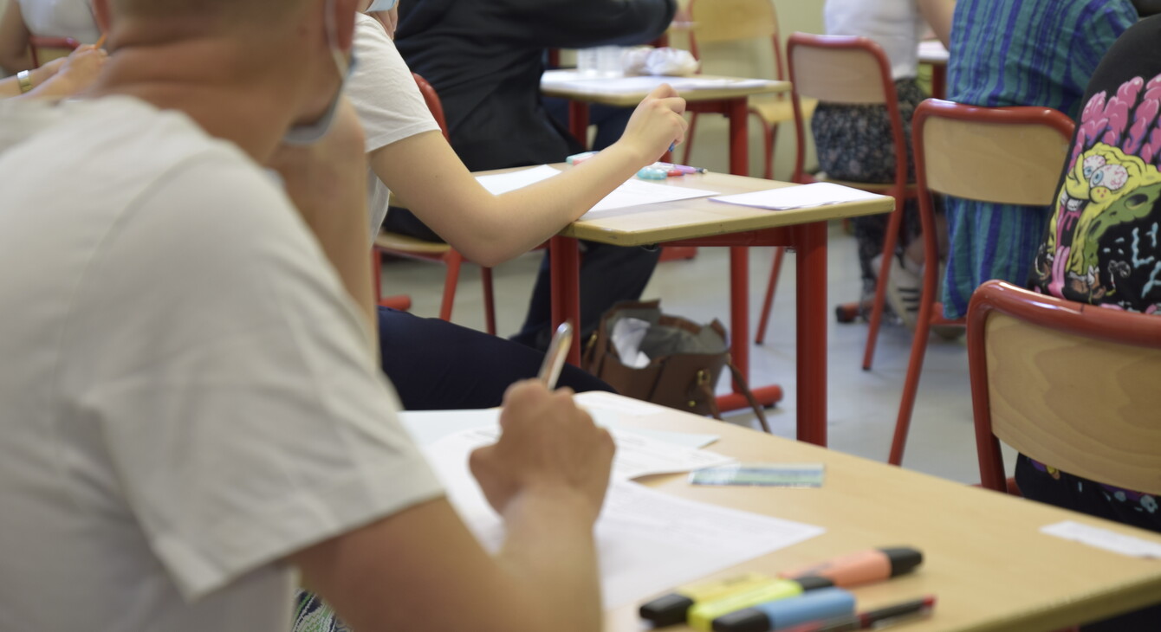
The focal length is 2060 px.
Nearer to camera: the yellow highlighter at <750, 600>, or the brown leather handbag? The yellow highlighter
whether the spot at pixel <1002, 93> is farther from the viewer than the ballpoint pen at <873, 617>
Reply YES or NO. YES
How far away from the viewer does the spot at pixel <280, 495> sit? 0.92 m
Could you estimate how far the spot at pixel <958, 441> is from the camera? 3.33 m
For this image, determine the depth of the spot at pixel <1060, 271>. 1.89 m
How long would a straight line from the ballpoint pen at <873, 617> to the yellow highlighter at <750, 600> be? 0.07 m
